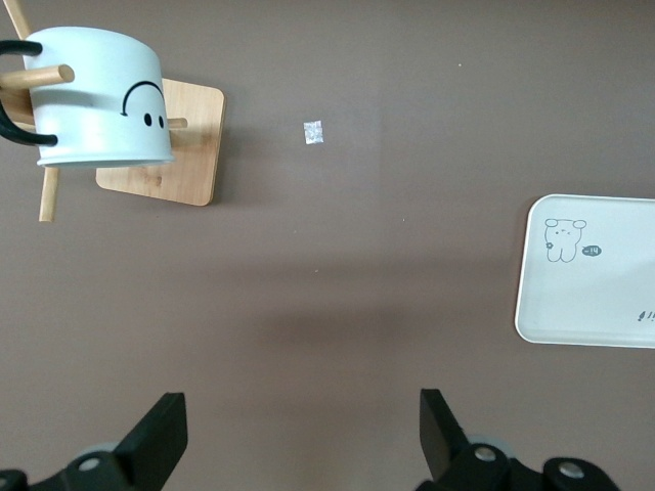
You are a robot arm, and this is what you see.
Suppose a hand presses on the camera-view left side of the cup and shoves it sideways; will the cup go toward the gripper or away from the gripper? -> Toward the gripper.
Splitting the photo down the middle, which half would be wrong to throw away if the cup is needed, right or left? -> Left.
